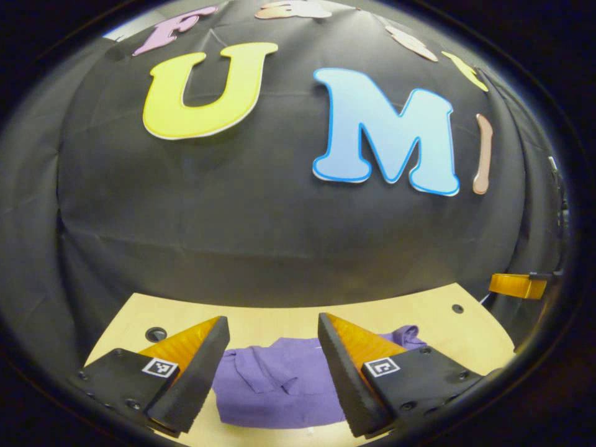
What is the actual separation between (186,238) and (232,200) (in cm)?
15.9

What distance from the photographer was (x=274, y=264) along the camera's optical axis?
1.430ft

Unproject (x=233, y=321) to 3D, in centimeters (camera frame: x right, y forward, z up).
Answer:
(-15.2, 41.4, -27.6)

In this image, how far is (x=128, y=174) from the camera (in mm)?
334

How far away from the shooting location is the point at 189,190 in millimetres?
367

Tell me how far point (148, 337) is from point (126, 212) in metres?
0.364

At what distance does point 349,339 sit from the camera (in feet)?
0.322

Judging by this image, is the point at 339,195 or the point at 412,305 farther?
the point at 412,305

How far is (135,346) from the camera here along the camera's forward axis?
0.794 ft

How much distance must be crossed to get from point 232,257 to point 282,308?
21.4 centimetres

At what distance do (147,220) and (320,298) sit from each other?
0.509 meters

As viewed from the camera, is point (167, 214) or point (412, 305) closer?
point (167, 214)

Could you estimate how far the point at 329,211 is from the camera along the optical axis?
0.385 metres

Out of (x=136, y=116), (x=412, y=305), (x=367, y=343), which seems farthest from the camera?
(x=412, y=305)

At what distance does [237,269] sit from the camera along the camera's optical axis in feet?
1.437

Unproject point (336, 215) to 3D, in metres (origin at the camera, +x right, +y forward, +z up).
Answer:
(0.077, 0.391, 0.018)

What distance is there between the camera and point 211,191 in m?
0.365
